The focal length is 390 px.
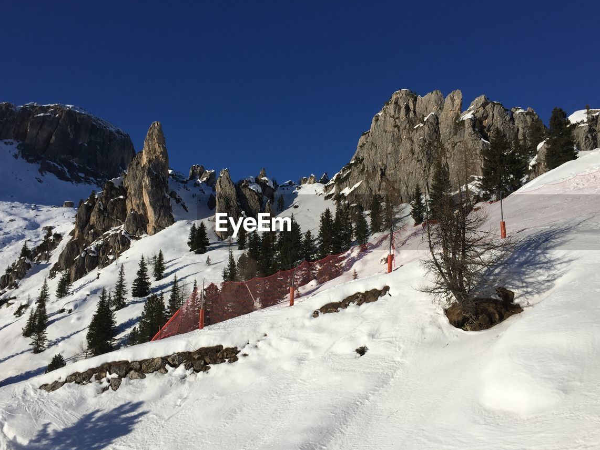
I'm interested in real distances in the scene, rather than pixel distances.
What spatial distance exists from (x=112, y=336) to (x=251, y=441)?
43870mm

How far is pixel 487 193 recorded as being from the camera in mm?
49082

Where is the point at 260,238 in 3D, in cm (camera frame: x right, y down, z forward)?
(-804, 277, 7986)

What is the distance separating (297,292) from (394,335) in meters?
11.0

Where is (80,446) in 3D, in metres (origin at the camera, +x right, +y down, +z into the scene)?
(-6.45, 6.51, 11.54)

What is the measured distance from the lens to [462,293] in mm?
12212

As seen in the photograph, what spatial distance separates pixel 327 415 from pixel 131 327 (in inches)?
1858

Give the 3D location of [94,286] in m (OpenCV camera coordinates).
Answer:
(-35.82, 10.71, 68.17)

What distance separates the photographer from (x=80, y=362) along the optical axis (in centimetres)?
1595

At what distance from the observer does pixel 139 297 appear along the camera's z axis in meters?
61.0

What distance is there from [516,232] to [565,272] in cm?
697

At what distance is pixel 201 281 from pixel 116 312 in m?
12.7

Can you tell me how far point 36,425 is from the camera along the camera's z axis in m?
12.9

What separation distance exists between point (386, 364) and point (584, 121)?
292 feet

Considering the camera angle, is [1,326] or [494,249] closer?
[494,249]

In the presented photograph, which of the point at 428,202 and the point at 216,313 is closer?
the point at 216,313

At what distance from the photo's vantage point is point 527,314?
439 inches

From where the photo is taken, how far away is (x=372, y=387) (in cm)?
1056

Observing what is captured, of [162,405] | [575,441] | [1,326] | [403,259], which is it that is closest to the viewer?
[575,441]

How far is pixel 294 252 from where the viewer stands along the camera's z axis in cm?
5568

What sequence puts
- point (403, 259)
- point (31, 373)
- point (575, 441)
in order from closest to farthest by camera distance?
point (575, 441) < point (403, 259) < point (31, 373)

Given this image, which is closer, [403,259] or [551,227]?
[551,227]

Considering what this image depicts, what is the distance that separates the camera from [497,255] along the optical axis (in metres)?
14.9
